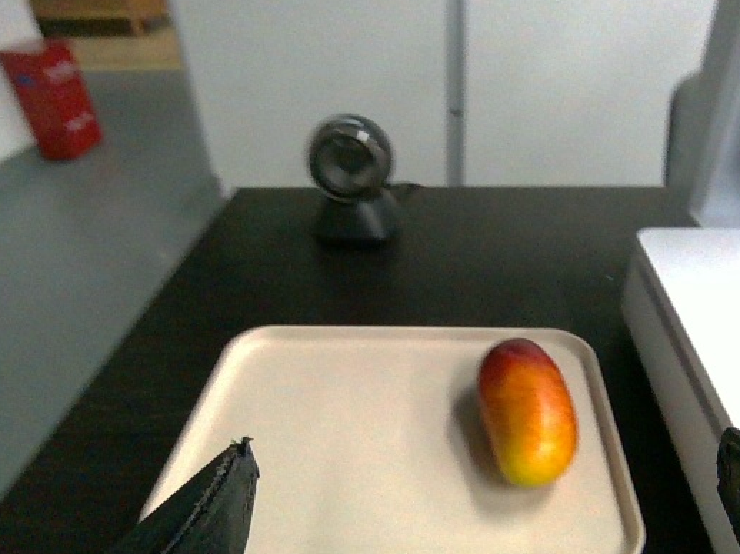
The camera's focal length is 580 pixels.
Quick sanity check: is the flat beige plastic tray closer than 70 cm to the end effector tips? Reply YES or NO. YES
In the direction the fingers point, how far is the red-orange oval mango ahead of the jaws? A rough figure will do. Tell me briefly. 20 cm forward.
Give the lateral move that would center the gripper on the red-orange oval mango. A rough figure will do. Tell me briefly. Just about 5 cm to the right.
